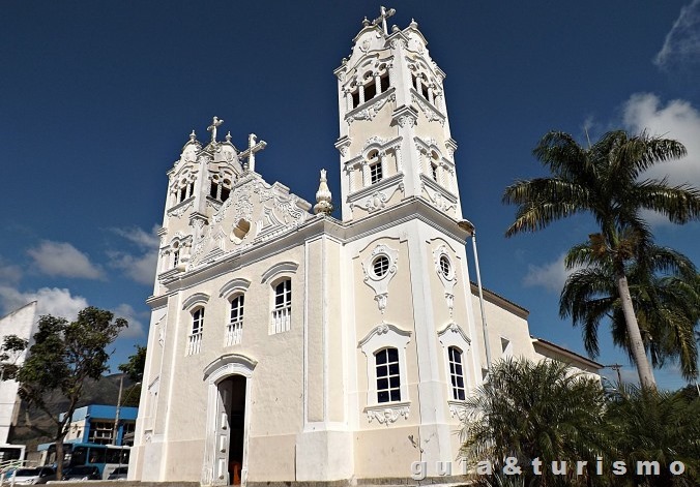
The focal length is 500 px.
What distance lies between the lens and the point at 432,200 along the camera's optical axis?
17.4m

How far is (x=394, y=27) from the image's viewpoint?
68.9 feet

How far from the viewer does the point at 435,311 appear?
49.5 ft

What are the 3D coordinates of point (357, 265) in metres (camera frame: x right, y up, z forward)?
(0.27, -0.74, 17.12)

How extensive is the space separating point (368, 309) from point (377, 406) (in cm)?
308

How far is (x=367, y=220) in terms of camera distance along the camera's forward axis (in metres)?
17.2

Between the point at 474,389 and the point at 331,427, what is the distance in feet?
13.9

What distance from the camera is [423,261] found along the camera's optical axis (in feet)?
50.8

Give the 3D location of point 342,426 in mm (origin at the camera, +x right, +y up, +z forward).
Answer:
(-229, -5407, 14789)

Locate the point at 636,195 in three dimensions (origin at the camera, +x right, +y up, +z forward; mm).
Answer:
(8724, 1451, 15273)

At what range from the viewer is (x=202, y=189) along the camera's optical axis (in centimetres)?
2648

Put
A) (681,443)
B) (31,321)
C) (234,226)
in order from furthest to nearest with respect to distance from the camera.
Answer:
(31,321) > (234,226) > (681,443)

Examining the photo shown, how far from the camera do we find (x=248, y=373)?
1731 centimetres

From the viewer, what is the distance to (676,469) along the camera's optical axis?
941cm

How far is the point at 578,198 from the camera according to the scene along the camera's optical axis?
15484 millimetres

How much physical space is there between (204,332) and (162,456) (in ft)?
15.5

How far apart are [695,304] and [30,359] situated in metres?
32.5

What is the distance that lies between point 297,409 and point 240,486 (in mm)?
3455

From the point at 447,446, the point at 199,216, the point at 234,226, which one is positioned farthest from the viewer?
the point at 199,216

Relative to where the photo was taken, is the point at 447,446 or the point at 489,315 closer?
the point at 447,446

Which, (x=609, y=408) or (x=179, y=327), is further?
(x=179, y=327)

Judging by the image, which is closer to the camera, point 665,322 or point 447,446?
point 447,446

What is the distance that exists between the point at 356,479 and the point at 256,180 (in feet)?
39.3
